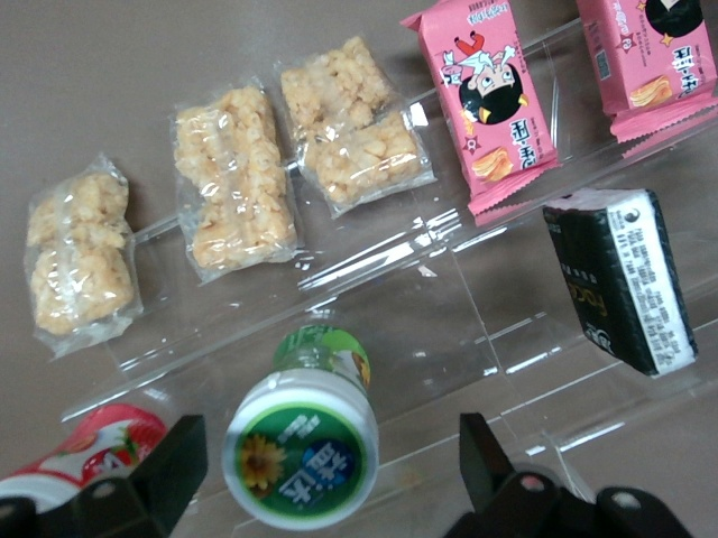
* **estimated 3D distance, the green gum near <300, 454> to the point at <402, 205> (inches):** 7.6
* **d(the point at <687, 152>, the point at <421, 151>) (inches):** 7.8
* **depth reading for the green gum near <300, 454> (inches):** 5.8
* **the point at <554, 348> compared to the point at <107, 332>, nearer:** point at <107, 332>
